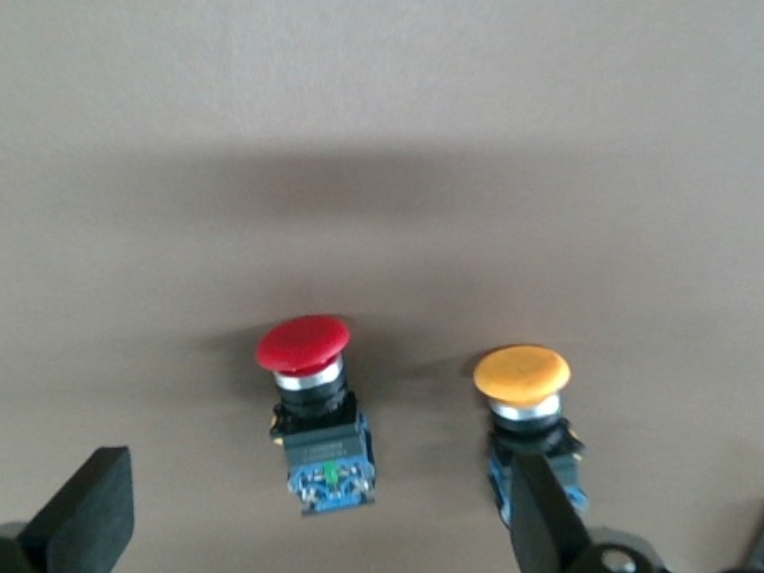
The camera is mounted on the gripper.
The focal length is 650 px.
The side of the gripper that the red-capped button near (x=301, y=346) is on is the left.
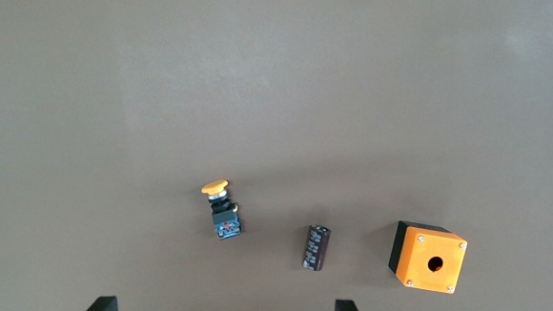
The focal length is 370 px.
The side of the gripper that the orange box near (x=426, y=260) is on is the right.
